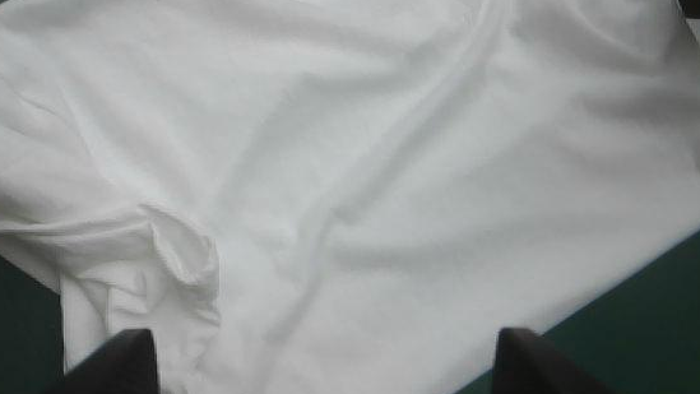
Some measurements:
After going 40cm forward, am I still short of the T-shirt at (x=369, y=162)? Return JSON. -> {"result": false}
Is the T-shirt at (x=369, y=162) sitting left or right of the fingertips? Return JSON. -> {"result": "right"}
